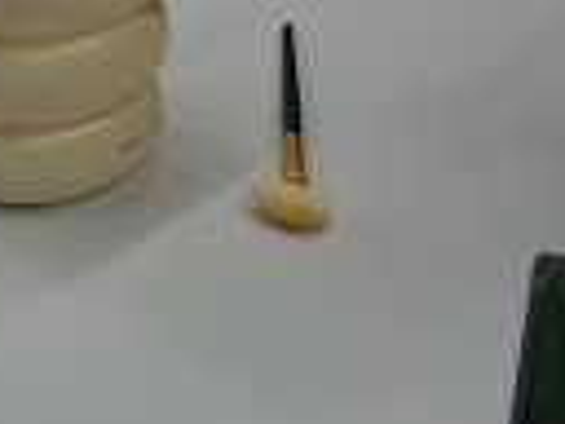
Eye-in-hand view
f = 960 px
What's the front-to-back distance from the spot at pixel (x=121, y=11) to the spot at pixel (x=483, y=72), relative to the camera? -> 6.3 inches
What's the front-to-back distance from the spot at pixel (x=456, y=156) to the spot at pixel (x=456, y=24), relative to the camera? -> 4.1 inches
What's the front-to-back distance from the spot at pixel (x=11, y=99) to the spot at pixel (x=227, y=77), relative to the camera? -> 5.1 inches
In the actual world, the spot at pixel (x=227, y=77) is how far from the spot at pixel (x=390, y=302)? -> 6.1 inches
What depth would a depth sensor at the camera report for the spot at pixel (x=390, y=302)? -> 12.5 inches
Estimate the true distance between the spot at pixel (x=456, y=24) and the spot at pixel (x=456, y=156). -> 5.0 inches
